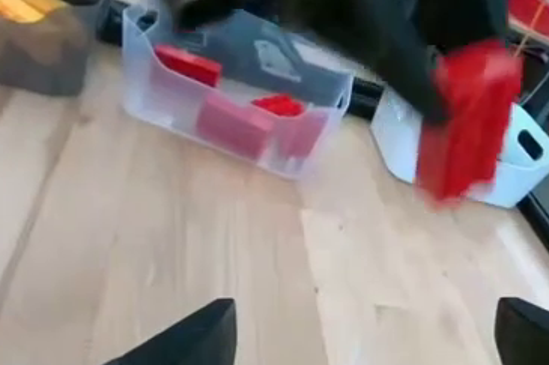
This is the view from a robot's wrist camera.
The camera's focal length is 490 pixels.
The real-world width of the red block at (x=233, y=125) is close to 2 in.
